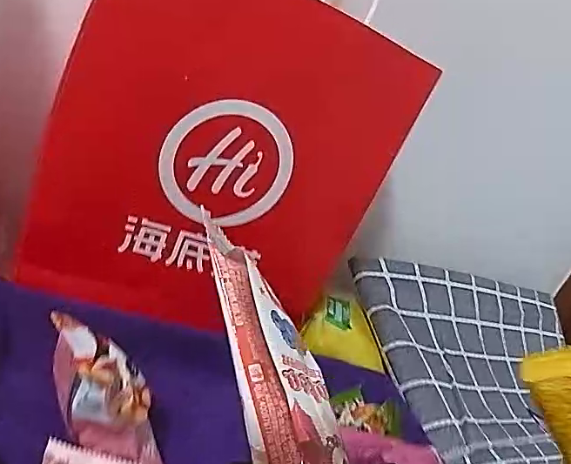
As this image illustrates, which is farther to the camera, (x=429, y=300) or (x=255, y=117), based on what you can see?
(x=429, y=300)

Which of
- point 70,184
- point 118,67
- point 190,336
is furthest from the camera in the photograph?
point 190,336

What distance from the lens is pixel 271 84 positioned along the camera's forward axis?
0.32 meters

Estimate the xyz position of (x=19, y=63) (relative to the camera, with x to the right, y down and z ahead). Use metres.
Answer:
(-0.198, -0.136, 0.358)

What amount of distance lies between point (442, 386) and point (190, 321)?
0.23 m

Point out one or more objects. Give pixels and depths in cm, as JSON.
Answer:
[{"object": "grey checked folded cloth", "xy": [461, 365], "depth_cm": 48.9}]

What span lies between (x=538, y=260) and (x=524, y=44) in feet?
0.98

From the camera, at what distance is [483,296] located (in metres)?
0.56

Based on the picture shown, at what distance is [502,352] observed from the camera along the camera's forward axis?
0.55 m

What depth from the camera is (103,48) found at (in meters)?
0.28

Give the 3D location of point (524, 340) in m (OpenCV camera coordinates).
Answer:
(0.282, 0.120, 0.578)

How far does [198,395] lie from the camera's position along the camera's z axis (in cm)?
35.2

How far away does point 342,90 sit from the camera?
0.33 metres

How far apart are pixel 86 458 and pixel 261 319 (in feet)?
0.57

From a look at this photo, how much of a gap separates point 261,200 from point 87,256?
0.12m

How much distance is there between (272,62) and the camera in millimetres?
309

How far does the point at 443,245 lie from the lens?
23.07 inches

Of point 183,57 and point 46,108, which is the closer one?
point 183,57
